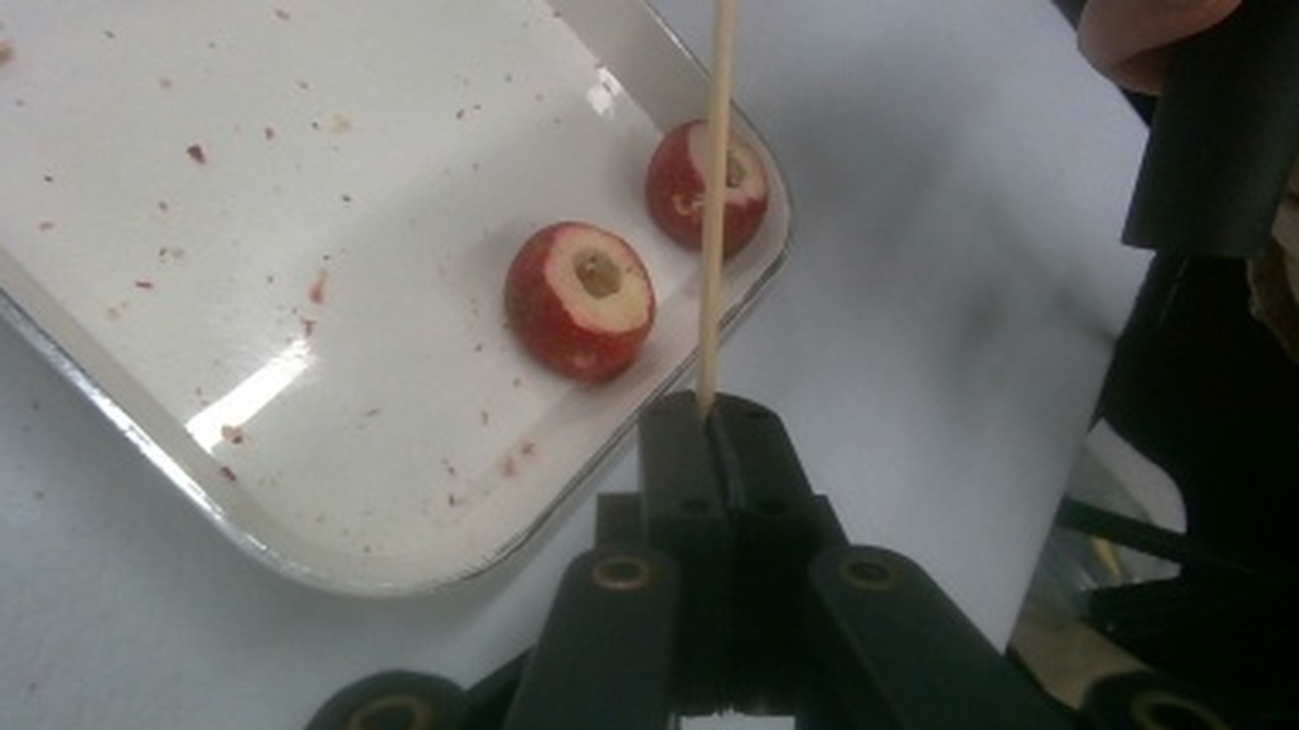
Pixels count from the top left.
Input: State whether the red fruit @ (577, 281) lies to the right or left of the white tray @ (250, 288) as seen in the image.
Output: right
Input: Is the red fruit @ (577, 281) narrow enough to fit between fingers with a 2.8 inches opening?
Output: Yes
